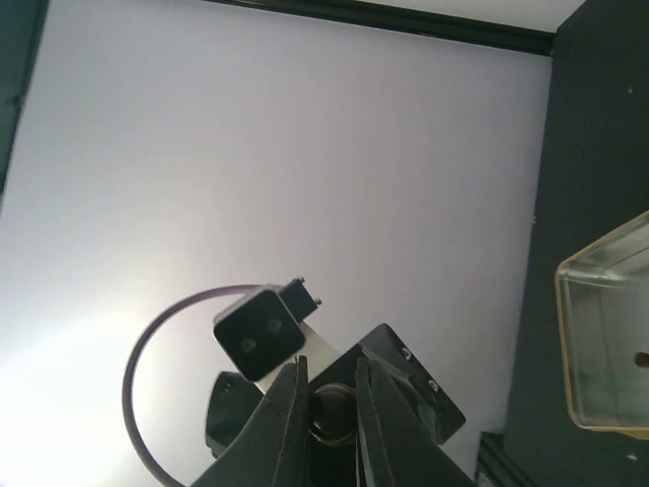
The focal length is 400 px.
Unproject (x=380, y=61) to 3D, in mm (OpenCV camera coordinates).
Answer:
(114, -345, 745)

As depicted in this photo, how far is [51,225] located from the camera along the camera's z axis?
2.351 ft

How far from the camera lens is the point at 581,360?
431mm

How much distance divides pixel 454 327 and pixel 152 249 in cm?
56.7

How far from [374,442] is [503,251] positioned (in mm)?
743

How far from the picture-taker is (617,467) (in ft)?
1.35

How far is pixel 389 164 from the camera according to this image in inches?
29.02

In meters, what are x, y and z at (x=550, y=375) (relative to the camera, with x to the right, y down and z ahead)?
(0.321, 0.183, 0.549)

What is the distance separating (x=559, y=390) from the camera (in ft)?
1.72

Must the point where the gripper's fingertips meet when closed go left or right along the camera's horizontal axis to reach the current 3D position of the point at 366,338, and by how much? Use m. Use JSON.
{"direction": "right", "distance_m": 0.022}

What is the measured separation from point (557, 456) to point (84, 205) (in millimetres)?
839

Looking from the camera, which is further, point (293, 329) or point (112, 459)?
point (112, 459)

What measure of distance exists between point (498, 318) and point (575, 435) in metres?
0.26

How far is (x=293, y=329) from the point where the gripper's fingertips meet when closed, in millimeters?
135

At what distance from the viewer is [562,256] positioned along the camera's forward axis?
56.4cm

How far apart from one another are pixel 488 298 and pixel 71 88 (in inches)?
34.01

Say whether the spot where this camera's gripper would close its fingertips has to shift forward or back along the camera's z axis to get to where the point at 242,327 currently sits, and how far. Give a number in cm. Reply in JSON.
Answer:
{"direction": "forward", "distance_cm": 12.5}

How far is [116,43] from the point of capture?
2.417 feet

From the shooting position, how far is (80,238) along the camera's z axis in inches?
28.19

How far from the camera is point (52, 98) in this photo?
2.395 ft

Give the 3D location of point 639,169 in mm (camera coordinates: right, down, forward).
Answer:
(359, -84, 442)

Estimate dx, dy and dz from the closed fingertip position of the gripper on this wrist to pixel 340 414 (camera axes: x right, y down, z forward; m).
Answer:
(0.002, 0.009, 0.003)

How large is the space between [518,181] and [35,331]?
923mm
